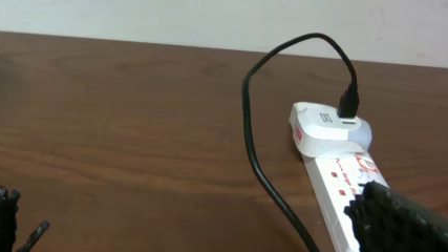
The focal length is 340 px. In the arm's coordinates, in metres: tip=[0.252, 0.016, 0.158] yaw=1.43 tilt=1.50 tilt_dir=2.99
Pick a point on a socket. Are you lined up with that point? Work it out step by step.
Socket: pixel (338, 174)
Where the gripper would land, going straight down: below the image
Gap right in the image ≈ 0.152 m
Gap up in the image ≈ 0.173 m
Image right, in the arm's axes = (cos(yaw), sin(yaw)) = (cos(1.43), sin(1.43)) = (0.140, 0.990)
Image up, in the arm's axes = (-sin(yaw), cos(yaw)) = (-0.990, 0.140)
Move = gap right × image right + gap up × image up = 0.152 × (0.140, 0.990) + 0.173 × (-0.990, 0.140) = (-0.150, 0.175) m
Target = tip + move = (0.252, 0.016) + (-0.150, 0.175) = (0.102, 0.191) m
Length of the move = √((-0.150)² + 0.175²) = 0.230 m
Lined up (within 0.02 m)? 0.230 ≥ 0.02, so no
